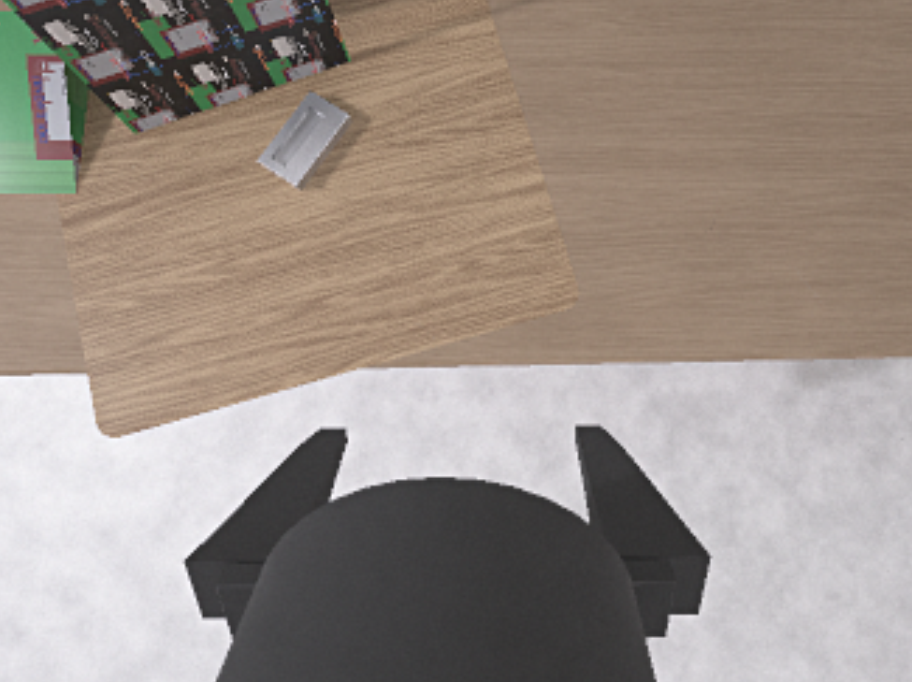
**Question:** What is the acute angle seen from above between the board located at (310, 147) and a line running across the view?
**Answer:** 57 deg

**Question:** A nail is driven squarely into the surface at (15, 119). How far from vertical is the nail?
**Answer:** 18 deg

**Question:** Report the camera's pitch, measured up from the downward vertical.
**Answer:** 6 deg

